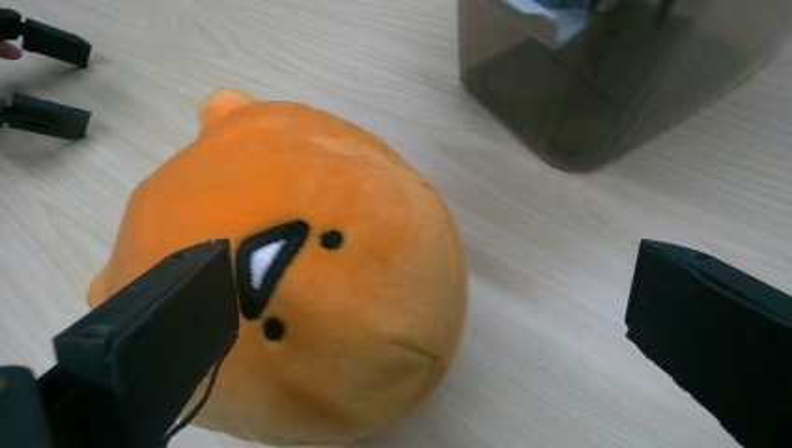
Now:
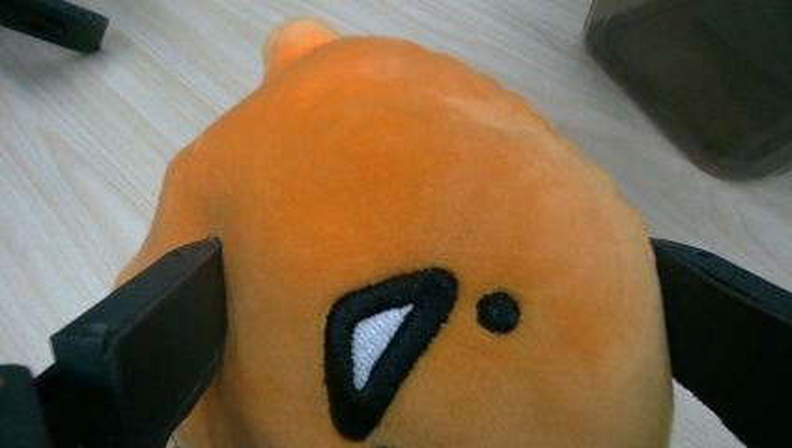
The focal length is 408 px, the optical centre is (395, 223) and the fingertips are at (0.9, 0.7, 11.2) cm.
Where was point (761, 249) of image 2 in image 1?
[597, 220]
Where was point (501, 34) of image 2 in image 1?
[397, 84]
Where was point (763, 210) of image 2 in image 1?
[601, 191]
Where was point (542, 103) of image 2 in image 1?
[429, 133]
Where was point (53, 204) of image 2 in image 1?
[51, 255]
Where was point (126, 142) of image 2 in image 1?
[106, 202]
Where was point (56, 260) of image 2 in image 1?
[54, 296]
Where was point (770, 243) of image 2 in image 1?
[605, 215]
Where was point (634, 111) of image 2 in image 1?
[502, 130]
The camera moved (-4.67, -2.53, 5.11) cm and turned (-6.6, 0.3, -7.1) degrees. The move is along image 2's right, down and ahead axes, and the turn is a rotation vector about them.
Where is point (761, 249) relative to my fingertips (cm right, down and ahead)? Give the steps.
In image 1: (597, 220)
Lens distortion: small
Corrected for the turn = (597, 220) rotated by (6.6, -0.3, 7.1) degrees = (597, 198)
Shift in x = 597 - 761 = -164 px
Pixels from centre = 597 - 395 = 202 px
Depth = (focal length * move right - pixels from centre * move ahead) / shift = (408 * (-4.67) - 202 * 5.11) / (-164) = (-1905.36 - 1032.22) / (-164) = -2937.58 / (-164) = 17.9 cm
Right of the camera ~ 16.3 cm
Down from the camera ~ 1.1 cm
Offset = (right, down, depth) - fingertips = (16.3, 1.1, 17.9) - (0.9, 0.7, 11.2) = (15.4, 0.4, 6.7) cm
If I closed now, would that point be between the fingertips? no
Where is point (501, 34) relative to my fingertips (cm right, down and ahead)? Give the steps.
In image 1: (397, 84)
Lens distortion: small
Corrected for the turn = (397, 84) rotated by (6.6, -0.3, 7.1) degrees = (416, 31)
Shift in x = 416 - 501 = -85 px
Pixels from centre = 416 - 395 = 21 px
Depth = (focal length * move right - pixels from centre * move ahead) / shift = (408 * (-4.67) - 21 * 5.11) / (-85) = (-1905.36 - 107.31) / (-85) = -2012.67 / (-85) = 23.7 cm
Right of the camera = (x - centre x) * depth / focal length = (501 - 395) * 23.7 / 408 = 6.2 cm
Down from the camera = (y - centre y) * depth / focal length = (34 - 223) * 23.7 / 408 = -11.0 cm
Offset = (right, down, depth) - fingertips = (6.2, -11.0, 23.7) - (0.9, 0.7, 11.2) = (5.3, -11.7, 12.5) cm
If I closed now, would that point be between the fingertips? no
